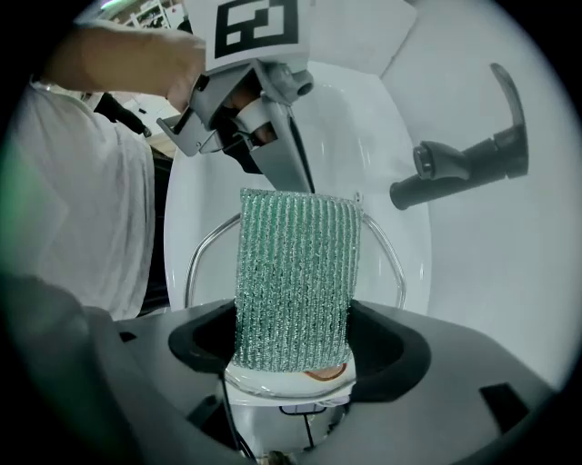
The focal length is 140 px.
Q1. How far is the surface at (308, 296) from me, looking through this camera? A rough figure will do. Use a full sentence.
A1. The surface at (308, 296) lies at roughly 4 inches from the camera.

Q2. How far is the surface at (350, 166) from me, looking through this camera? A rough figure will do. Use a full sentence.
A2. The surface at (350, 166) lies at roughly 8 inches from the camera.

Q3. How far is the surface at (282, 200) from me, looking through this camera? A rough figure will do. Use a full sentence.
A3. The surface at (282, 200) lies at roughly 4 inches from the camera.

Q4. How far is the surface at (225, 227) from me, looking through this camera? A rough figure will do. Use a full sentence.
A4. The surface at (225, 227) lies at roughly 7 inches from the camera.

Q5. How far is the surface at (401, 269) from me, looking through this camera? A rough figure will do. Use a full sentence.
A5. The surface at (401, 269) lies at roughly 7 inches from the camera.

